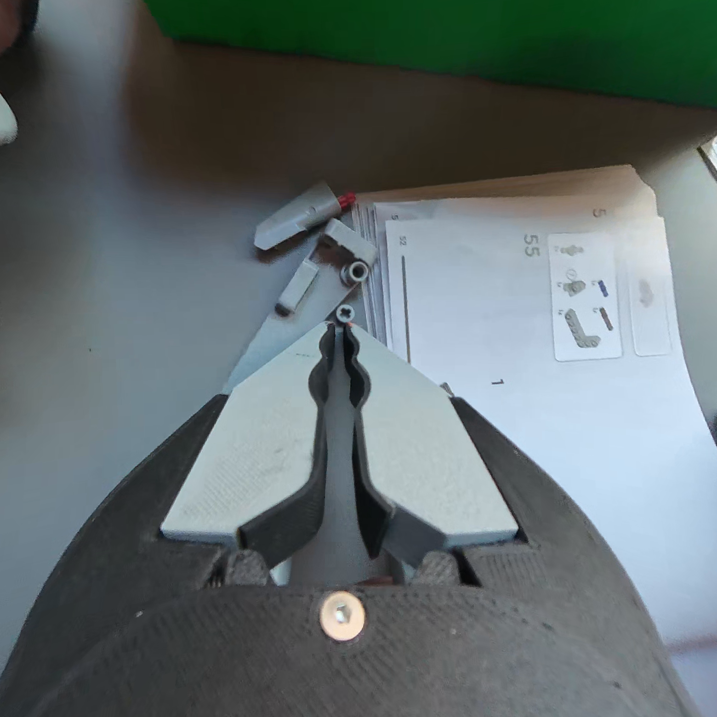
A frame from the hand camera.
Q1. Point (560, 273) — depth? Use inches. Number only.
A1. 6.3

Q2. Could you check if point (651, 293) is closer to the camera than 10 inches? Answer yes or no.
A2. yes

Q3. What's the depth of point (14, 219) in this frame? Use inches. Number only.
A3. 5.7

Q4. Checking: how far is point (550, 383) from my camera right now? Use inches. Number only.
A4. 6.2

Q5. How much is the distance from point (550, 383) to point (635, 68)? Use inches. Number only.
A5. 5.2

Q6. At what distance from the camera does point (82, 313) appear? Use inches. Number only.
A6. 5.7

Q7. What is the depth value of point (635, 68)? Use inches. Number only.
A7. 6.1

